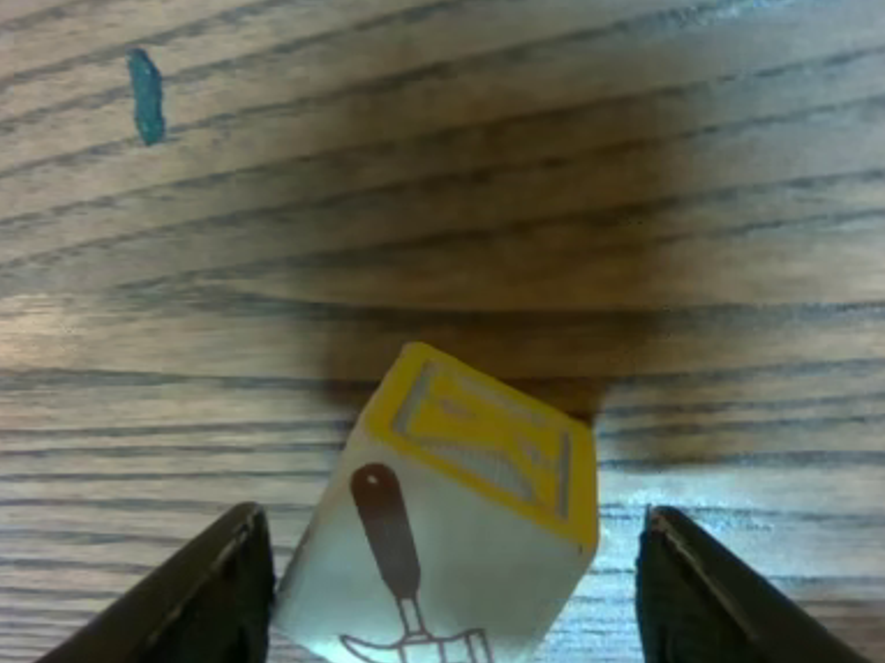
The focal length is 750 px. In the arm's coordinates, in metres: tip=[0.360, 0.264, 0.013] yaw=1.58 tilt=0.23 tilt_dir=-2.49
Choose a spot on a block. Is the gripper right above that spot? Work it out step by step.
Block: pixel (444, 553)
Going straight down, the gripper lands at: (449, 547)
Offset right in the image ≈ 0.001 m
Offset up in the image ≈ 0.007 m
Image right, in the arm's axes = (cos(yaw), sin(yaw)) = (cos(1.58), sin(1.58)) = (-0.009, 1.000)
Image up, in the arm's axes = (-sin(yaw), cos(yaw)) = (-1.000, -0.009)
Move = offset right * image right + offset up * image up = 0.001 * (-0.009, 1.000) + 0.007 * (-1.000, -0.009) = (-0.007, 0.001) m
New position = tip + move = (0.360, 0.264) + (-0.007, 0.001) = (0.353, 0.265) m
Length of the move = sqrt((-0.007)^2 + 0.001^2) = 0.007 m
Lined up (within 0.02 m)? 0.007 < 0.02, so yes
